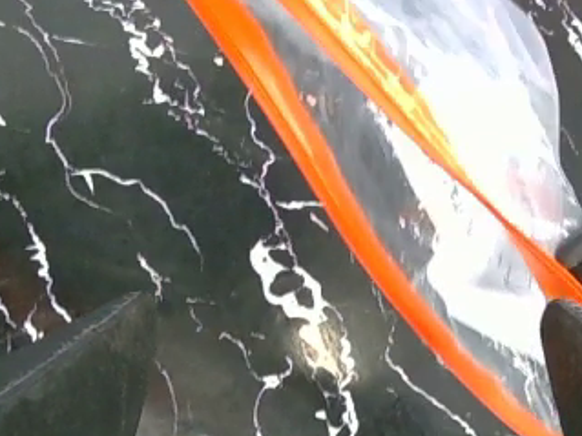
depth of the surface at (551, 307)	142 millimetres
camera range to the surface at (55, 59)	305 millimetres
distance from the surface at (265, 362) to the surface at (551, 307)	170 millimetres
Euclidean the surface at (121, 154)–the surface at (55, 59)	48 millimetres
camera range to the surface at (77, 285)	274 millimetres
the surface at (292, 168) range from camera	335 millimetres
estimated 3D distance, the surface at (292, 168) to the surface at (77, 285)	112 millimetres
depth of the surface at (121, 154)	301 millimetres
